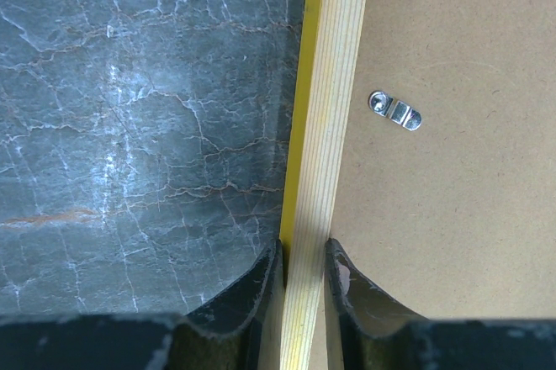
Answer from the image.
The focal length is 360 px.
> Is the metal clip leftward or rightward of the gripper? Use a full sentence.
To grasp the metal clip, the jaws have to slide right.
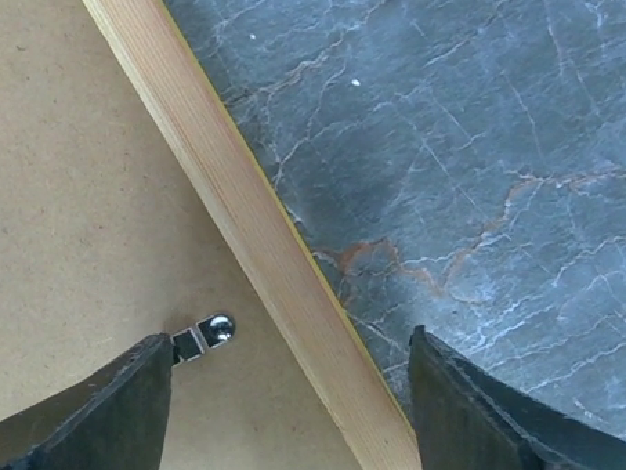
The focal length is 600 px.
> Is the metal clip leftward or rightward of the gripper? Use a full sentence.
To grasp the metal clip, the jaws have to slide left.
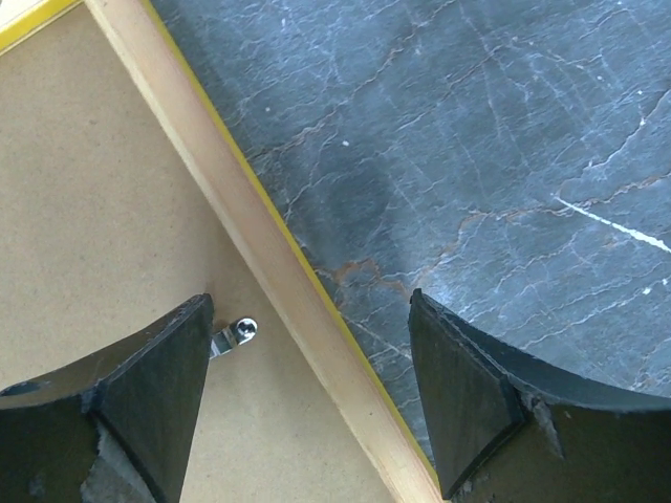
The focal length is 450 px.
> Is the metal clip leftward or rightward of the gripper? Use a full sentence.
To grasp the metal clip, the jaws have to slide left.
